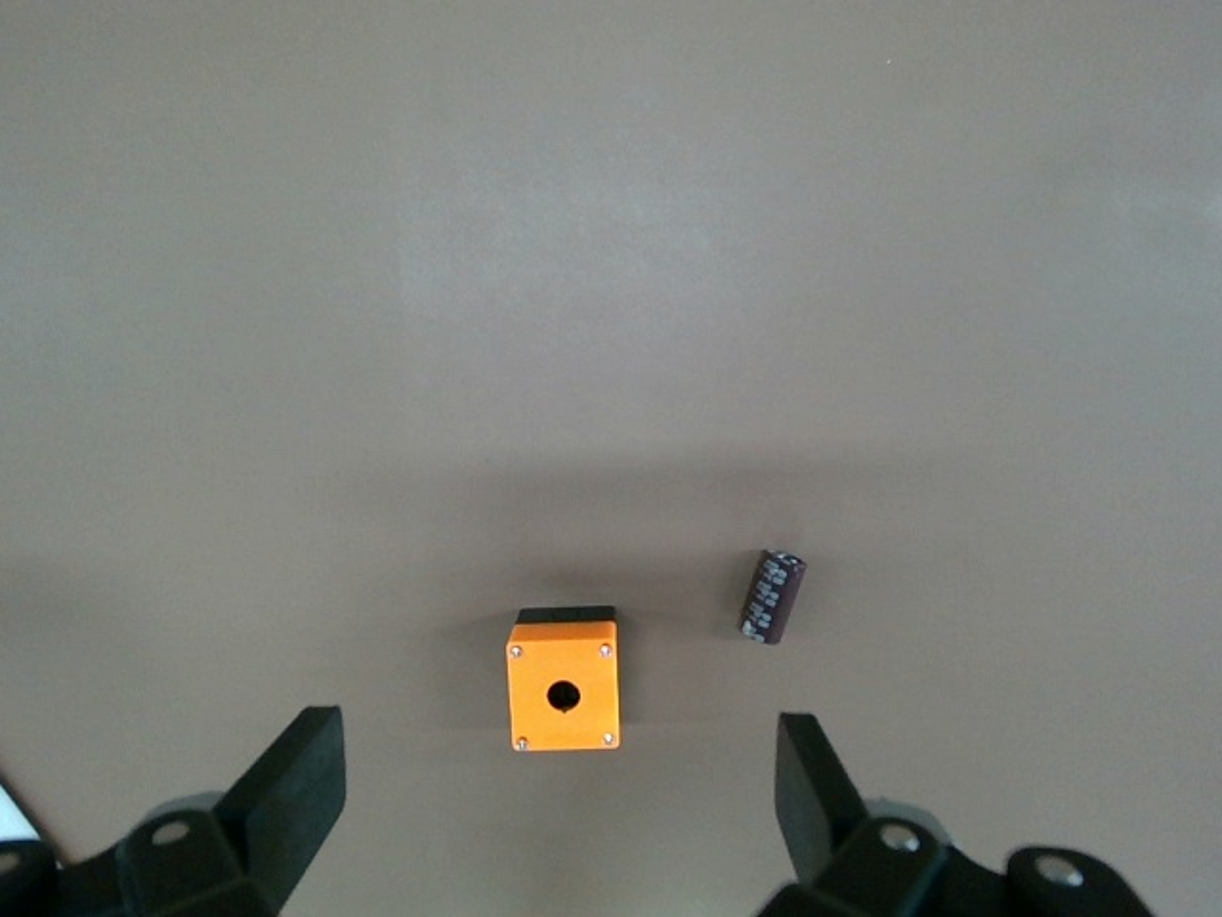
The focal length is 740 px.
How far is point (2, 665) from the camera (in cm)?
54.8
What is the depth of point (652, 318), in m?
0.506
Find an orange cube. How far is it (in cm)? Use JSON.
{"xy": [558, 684], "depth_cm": 49.4}
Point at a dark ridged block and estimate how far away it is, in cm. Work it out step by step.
Location: (774, 598)
Endpoints: (756, 640), (785, 553)
Apparent size = √((785 - 756)² + (640 - 553)²) = 92 px
Actual size ≈ 6.5 cm
Distance = focal length · actual size / apparent size = 740 · 6.5 / 92 = 52.3 cm
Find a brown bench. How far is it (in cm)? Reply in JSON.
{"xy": [611, 268], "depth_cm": 50.0}
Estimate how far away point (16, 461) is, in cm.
52.2
